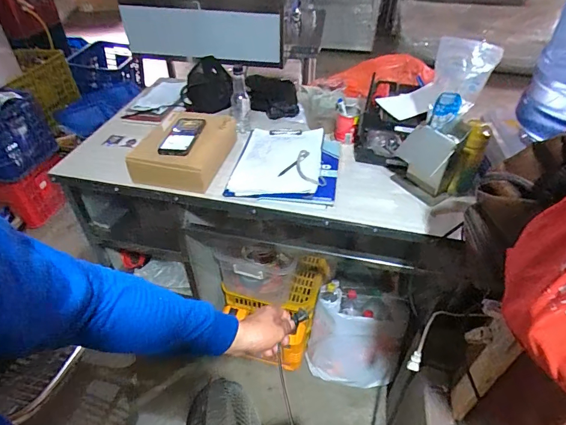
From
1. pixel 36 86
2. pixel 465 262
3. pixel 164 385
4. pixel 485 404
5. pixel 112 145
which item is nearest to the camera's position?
pixel 485 404

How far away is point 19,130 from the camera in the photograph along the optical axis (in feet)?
5.602

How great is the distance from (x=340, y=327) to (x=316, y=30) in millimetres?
1742

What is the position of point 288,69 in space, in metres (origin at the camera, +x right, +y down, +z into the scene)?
(0.033, -0.834, 2.210)

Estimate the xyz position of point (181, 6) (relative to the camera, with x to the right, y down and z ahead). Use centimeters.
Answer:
(-43.3, -88.0, 161.7)

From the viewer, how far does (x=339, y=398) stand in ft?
4.676

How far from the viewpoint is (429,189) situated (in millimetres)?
933

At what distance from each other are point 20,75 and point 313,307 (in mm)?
1911

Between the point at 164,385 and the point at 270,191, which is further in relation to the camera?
the point at 164,385

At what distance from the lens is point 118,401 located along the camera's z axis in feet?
4.490

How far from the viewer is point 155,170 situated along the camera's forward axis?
94.1cm

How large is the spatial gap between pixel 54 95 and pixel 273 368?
1.831 metres

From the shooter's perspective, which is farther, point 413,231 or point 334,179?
point 334,179

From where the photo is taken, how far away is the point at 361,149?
41.49 inches

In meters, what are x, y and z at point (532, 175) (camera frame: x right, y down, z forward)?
(0.352, -0.052, 0.533)

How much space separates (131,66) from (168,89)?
129.1 cm

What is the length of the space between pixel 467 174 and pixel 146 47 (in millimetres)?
2224

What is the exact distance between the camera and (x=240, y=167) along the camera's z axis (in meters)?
1.005

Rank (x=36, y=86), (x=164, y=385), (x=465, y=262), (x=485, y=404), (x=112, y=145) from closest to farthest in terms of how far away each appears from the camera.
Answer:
(x=485, y=404)
(x=465, y=262)
(x=112, y=145)
(x=164, y=385)
(x=36, y=86)

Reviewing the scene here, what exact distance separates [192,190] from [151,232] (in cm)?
29.0

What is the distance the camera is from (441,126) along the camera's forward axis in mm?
868

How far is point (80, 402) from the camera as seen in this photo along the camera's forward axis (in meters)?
1.365
